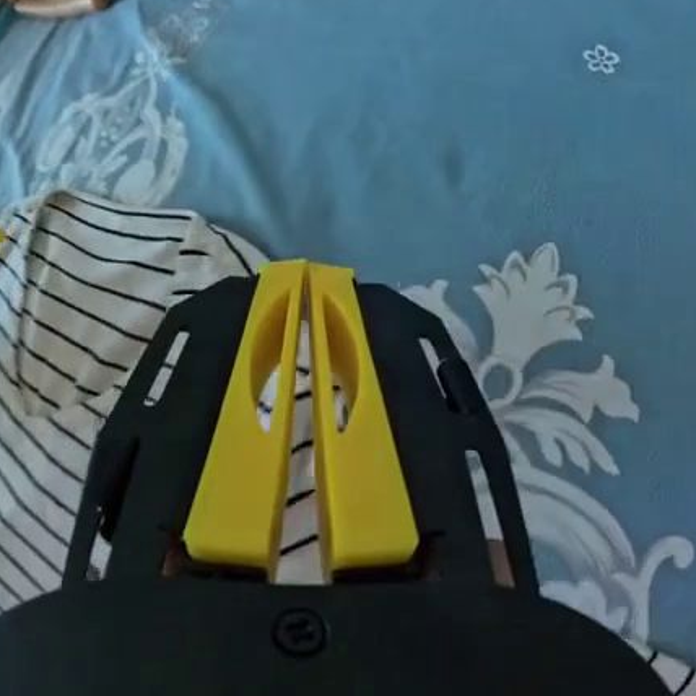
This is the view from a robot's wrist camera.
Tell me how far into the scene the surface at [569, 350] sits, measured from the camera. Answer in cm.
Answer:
24.9
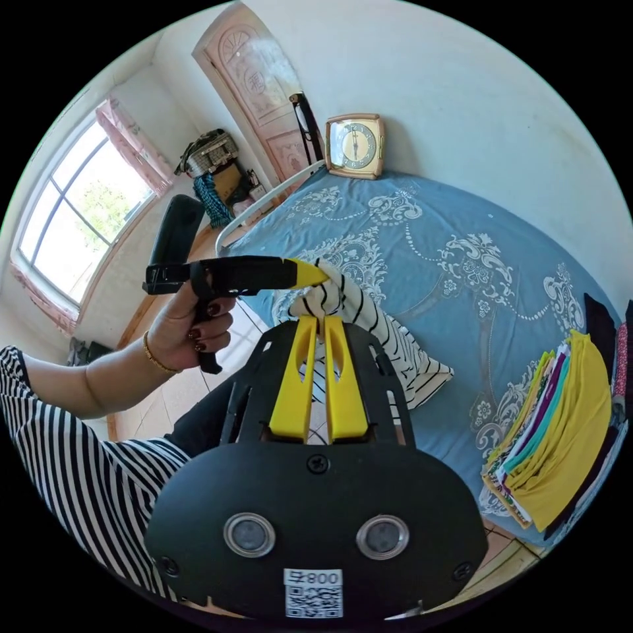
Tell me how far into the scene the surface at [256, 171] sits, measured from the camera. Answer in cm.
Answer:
199.7
